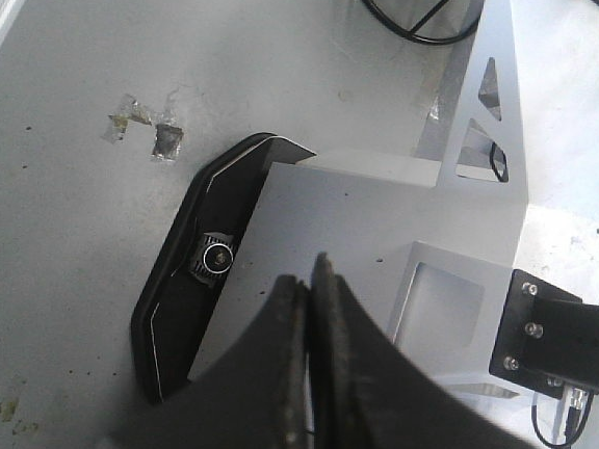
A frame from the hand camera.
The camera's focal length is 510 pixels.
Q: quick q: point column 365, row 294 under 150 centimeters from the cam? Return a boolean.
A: True
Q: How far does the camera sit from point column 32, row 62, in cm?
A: About 89.6 centimeters.
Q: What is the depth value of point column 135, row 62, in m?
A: About 0.970 meters.
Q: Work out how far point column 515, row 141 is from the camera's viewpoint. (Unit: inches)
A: About 17.9 inches.
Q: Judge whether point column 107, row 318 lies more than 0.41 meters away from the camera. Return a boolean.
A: True
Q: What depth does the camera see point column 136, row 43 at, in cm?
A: About 97.1 centimeters.
